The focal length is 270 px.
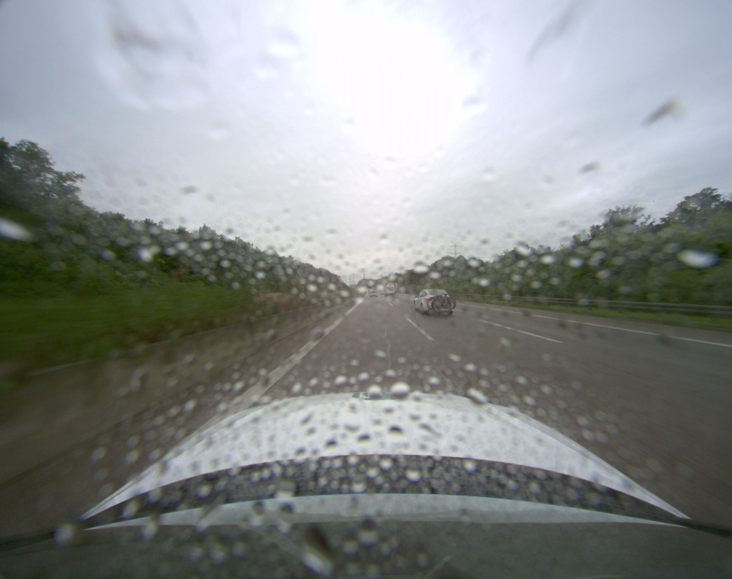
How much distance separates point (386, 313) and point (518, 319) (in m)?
7.71

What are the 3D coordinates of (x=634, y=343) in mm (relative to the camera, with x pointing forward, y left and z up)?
(7719, -7427, -1531)

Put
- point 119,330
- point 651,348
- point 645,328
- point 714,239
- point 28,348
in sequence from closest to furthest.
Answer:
point 28,348, point 119,330, point 651,348, point 645,328, point 714,239

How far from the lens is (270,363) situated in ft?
19.4

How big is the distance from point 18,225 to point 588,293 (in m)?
69.7

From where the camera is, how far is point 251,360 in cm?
616

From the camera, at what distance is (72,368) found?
287 cm

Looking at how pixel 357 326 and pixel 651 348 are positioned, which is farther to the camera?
pixel 357 326

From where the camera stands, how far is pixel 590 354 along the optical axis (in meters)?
6.46

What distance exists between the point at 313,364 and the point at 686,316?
59.2 ft

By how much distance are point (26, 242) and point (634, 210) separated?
103 metres

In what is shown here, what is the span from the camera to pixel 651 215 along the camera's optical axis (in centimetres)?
5807

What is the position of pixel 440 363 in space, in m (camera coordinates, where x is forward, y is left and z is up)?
(5.72, -1.44, -1.56)

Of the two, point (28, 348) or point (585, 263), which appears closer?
point (28, 348)

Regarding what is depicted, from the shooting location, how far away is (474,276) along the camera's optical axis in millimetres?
55768

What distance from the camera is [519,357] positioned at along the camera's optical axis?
6260 mm

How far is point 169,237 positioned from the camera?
5981cm

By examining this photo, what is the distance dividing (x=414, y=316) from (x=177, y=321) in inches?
516

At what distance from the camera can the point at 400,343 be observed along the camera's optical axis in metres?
7.90

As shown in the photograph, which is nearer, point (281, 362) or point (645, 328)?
point (281, 362)

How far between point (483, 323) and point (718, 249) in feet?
47.1

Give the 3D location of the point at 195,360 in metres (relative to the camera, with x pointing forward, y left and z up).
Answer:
(4.71, 3.01, -1.23)

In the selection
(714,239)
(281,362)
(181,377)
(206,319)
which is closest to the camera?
(181,377)
